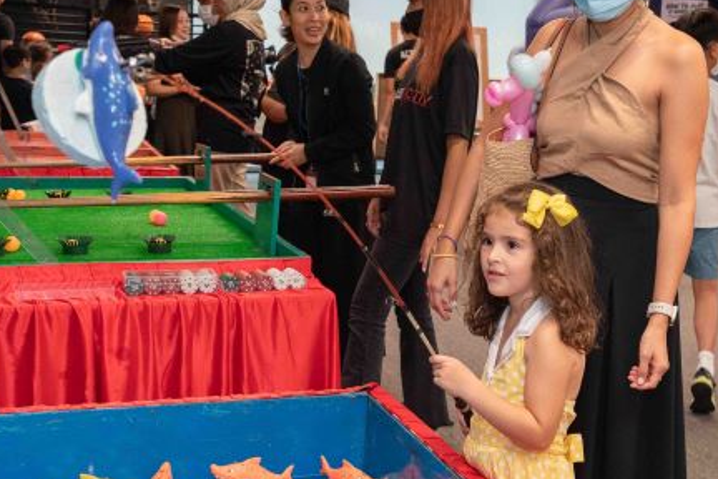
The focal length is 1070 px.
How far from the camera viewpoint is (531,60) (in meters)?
1.90

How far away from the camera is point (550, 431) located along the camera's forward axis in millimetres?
1624

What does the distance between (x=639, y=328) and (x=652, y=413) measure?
0.55 ft

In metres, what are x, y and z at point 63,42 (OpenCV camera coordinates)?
(-2.53, -1.69, 9.50)

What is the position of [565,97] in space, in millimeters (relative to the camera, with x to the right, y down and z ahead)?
(370, -253, 1889)

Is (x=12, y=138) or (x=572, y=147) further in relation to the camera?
(x=12, y=138)

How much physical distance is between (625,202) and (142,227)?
5.68ft

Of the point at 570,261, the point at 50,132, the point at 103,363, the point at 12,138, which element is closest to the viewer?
the point at 50,132

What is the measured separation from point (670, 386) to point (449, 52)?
1202 millimetres

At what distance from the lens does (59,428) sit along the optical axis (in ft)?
5.97

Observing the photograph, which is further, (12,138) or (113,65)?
(12,138)

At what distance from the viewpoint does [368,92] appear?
10.8ft

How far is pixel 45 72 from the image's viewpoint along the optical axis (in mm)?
764

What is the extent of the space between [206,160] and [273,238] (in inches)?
25.3

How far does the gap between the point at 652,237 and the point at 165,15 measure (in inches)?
202

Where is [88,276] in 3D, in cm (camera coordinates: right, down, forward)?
(-64, 9, 259)

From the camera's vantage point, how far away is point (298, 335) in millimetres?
2478

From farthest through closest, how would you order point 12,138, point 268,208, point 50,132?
point 12,138 → point 268,208 → point 50,132

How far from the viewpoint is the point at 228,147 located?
14.9 ft

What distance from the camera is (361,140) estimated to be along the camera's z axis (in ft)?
10.8

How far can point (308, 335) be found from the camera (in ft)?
8.15

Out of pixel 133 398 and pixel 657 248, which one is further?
pixel 133 398

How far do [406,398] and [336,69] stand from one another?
39.9 inches
